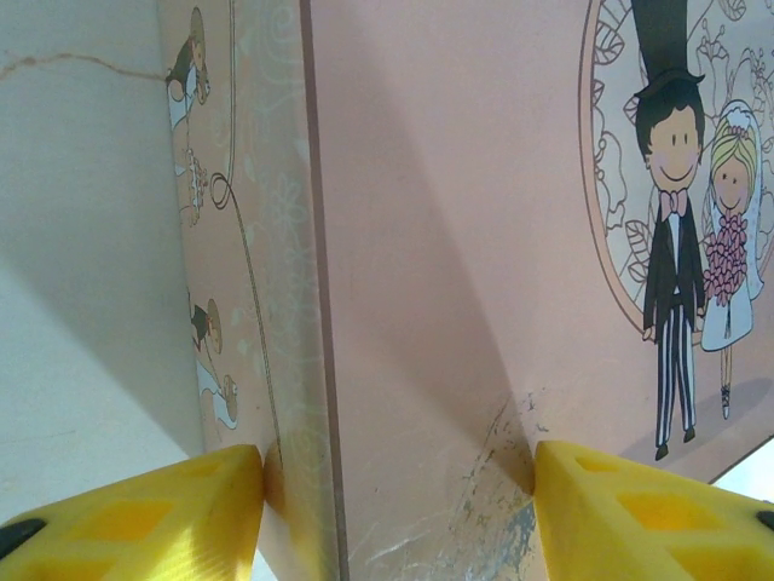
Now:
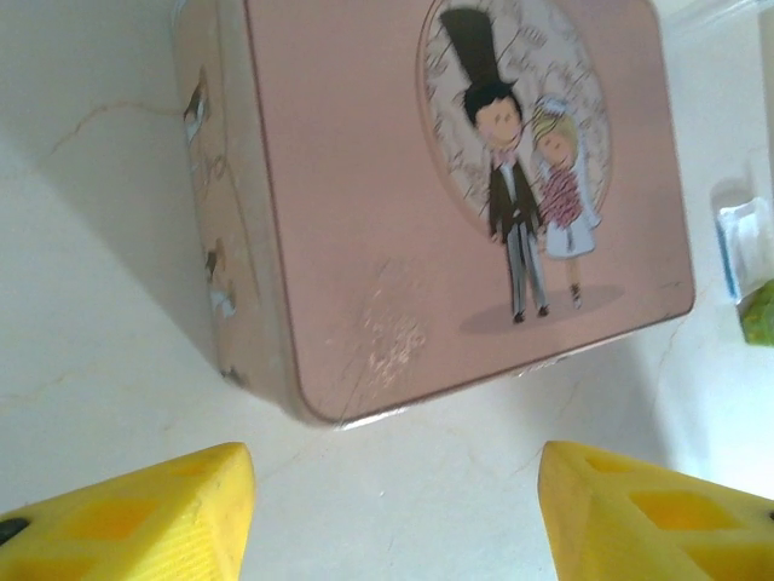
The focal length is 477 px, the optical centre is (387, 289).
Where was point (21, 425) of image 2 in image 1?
out of view
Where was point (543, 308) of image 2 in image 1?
[689, 429]
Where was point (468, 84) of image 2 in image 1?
[645, 81]
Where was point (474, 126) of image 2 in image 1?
[645, 153]
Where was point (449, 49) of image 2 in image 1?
[627, 18]
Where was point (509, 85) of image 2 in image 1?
[696, 83]
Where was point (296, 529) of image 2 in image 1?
out of view
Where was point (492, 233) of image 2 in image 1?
[646, 326]
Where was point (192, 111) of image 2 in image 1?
[179, 80]
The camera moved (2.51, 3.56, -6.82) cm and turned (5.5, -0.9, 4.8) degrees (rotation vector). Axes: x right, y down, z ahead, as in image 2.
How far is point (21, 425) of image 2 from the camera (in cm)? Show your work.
Match in image 1: out of view, so can't triangulate
Depth by eye ≈ 16.4 cm
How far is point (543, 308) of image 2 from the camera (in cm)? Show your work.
Match in image 1: (689, 429)
Lens distortion: small
With the camera's turn undone = (689, 429) rotated by (-5.5, 0.9, -4.8) degrees = (722, 454)
Parallax in x = 722 - 543 = 179 px
Pixels from centre = 722 - 387 = 335 px
Depth = (focal length · move right - pixels from centre · move ahead) / parallax = (477 · 2.51 - 335 · (-6.82)) / 179 = (1197.27 - (-2284.7)) / 179 = 3481.97 / 179 = 19.5 cm
